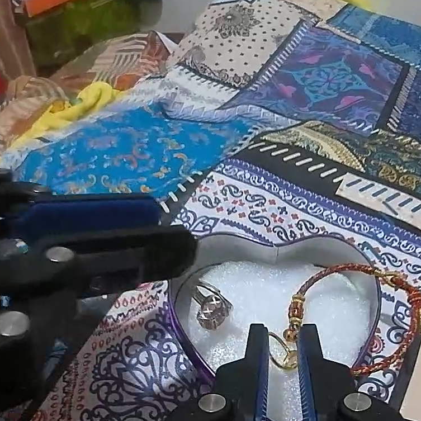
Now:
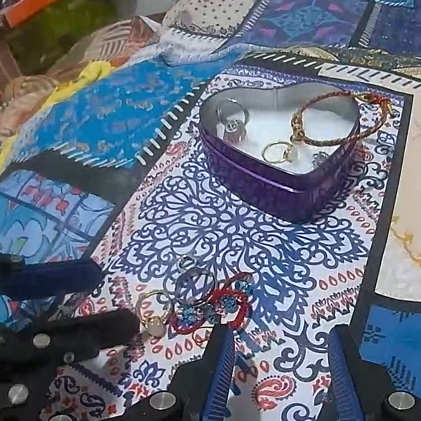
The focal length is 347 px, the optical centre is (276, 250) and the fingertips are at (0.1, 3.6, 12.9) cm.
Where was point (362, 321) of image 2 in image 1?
out of view
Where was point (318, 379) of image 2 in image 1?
out of view
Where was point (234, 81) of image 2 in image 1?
[230, 192]
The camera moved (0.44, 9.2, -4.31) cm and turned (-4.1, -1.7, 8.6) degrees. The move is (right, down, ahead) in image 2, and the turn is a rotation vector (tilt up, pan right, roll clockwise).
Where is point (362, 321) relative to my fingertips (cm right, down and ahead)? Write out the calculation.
In image 1: out of view, so can't triangulate
Depth ≈ 14.6 cm
Right of the camera ≈ 3.8 cm
Down from the camera ≈ 3.1 cm
Offset = (right, down, depth) − fingertips = (3.8, 3.1, 14.6) − (0.1, 3.6, 12.9) = (3.7, -0.5, 1.7) cm
Between the fingers? no
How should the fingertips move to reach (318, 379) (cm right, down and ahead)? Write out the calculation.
In image 1: out of view, so can't triangulate
Depth ≈ 12.9 cm
Right of the camera ≈ 1.7 cm
Down from the camera ≈ 5.1 cm
Offset = (right, down, depth) − fingertips = (1.7, 5.1, 12.9) − (0.1, 3.6, 12.9) = (1.6, 1.5, 0.0) cm
Between the fingers? maybe
